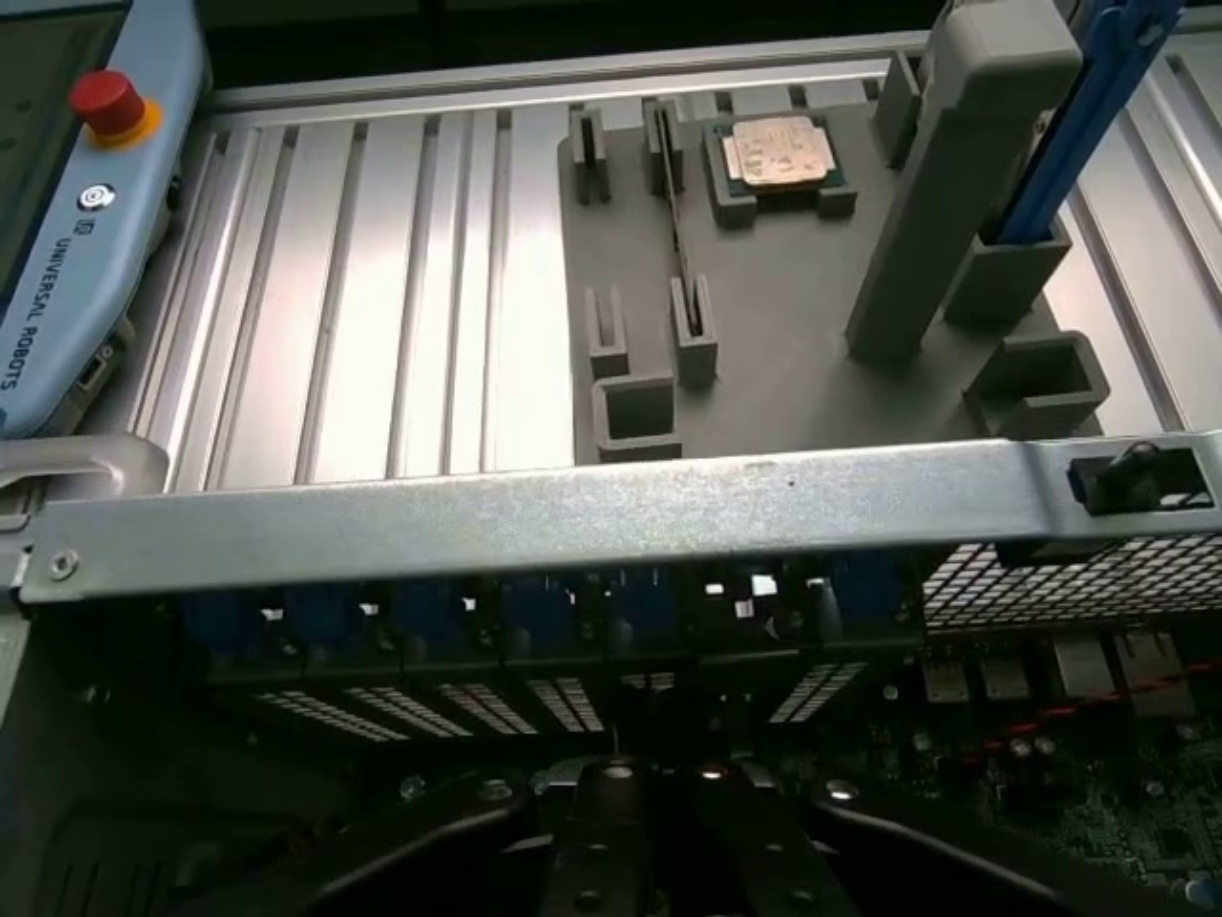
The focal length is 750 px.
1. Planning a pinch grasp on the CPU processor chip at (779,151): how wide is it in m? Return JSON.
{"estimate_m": 0.050}
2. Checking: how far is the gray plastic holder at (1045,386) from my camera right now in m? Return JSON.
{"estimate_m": 0.291}
